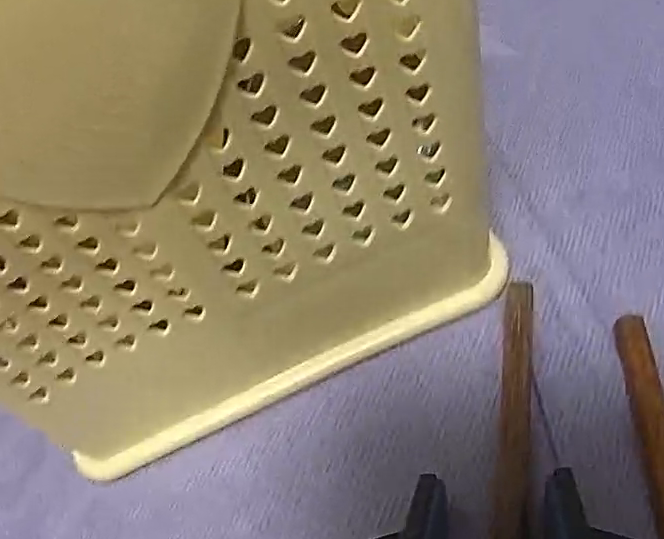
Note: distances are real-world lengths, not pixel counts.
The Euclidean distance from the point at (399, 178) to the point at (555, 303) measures 5.5 centimeters.
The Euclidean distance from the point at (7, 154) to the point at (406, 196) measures 7.7 centimeters.
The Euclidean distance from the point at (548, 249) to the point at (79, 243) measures 11.5 centimeters.
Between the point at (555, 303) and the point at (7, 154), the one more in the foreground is the point at (7, 154).
